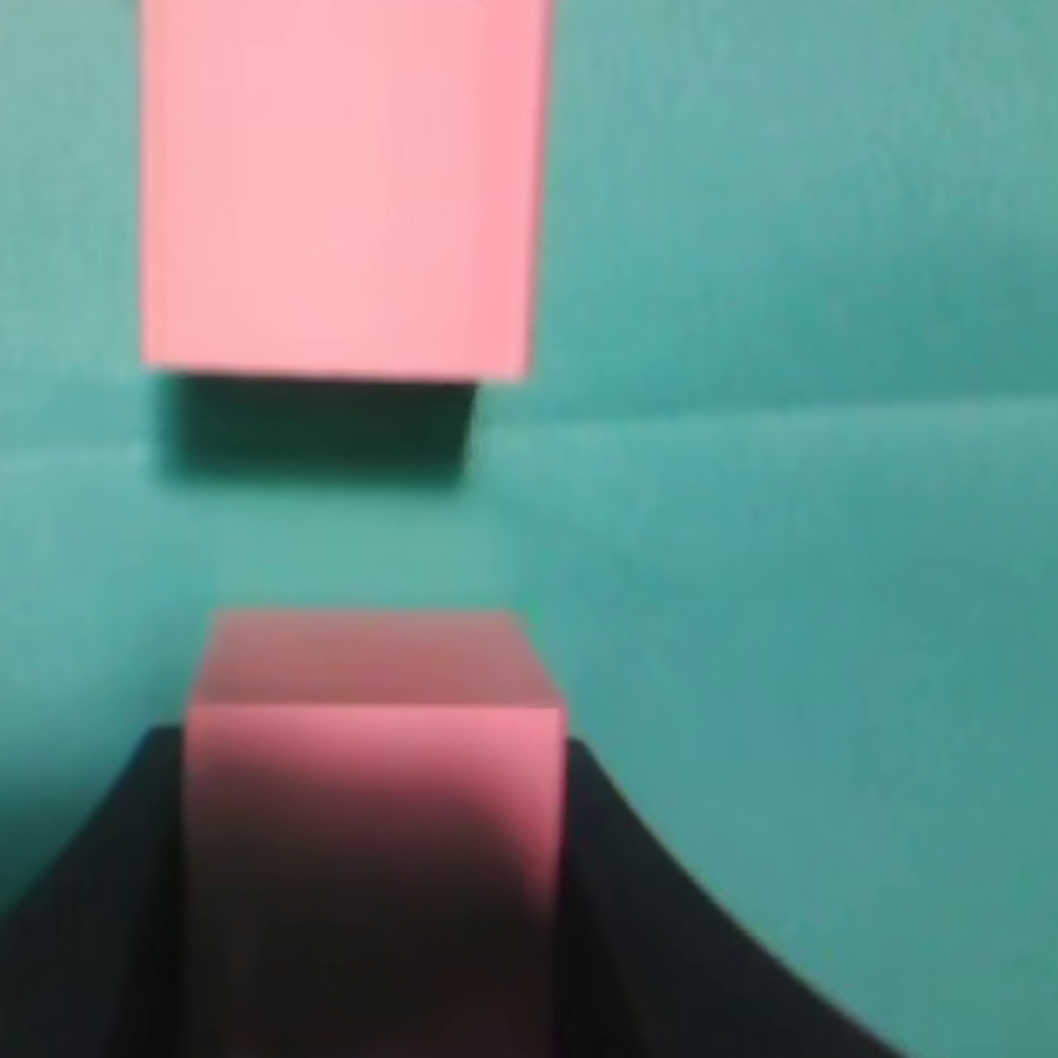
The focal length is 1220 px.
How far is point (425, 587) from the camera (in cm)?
12.8
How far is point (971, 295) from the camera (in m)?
0.125
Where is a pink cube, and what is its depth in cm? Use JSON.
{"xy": [345, 103], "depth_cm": 9.2}
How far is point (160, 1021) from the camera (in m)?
0.099
